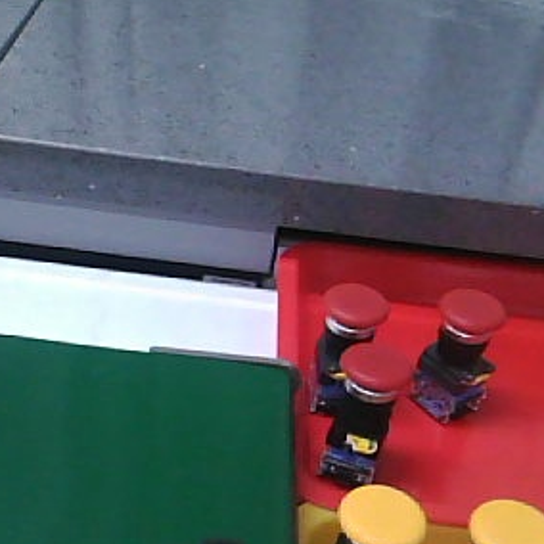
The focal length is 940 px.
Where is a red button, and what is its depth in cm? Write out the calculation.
Pixel: (355, 303)
Edge pixels: (326, 306), (387, 306)
Size in pixels = 387 - 326 = 61 px
True size ≈ 3.5 cm
Distance from the camera = focal length × true size / size in pixels = 940 × 3.5 / 61 = 53.9 cm
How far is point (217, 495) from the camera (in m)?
0.422
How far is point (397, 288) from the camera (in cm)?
65.8
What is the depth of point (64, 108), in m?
0.655
